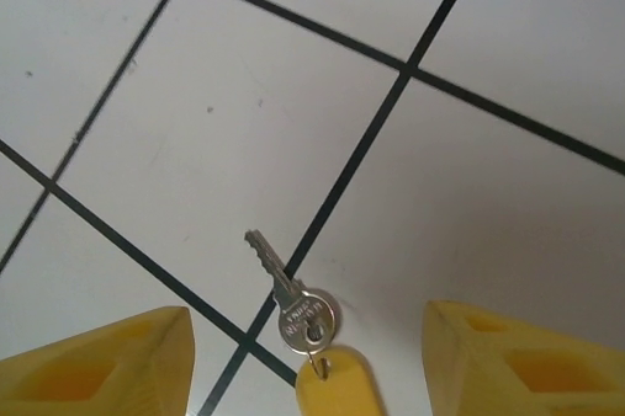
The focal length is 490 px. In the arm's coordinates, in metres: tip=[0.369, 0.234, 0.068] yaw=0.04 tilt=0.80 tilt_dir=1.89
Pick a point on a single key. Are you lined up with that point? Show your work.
Single key: at (291, 308)
Spot straight below the gripper: (357, 318)
Gap right in the picture ~ -0.020 m
Gap up in the picture ~ 0.003 m
Picture right, in the arm's axes = (cos(yaw), sin(yaw)) = (cos(0.04), sin(0.04)) = (0.999, 0.040)
Picture up, in the arm's axes = (-sin(yaw), cos(yaw)) = (-0.040, 0.999)
Move = gap right * picture right + gap up * picture up = -0.020 * (0.999, 0.040) + 0.003 * (-0.040, 0.999) = (-0.020, 0.002) m
Target = tip + move = (0.369, 0.234) + (-0.020, 0.002) = (0.349, 0.236) m
Distance to move = sqrt((-0.020)**2 + 0.002**2) = 0.02010 m
Lined up (within 0.02 m)? 0.02010 >= 0.02, so no
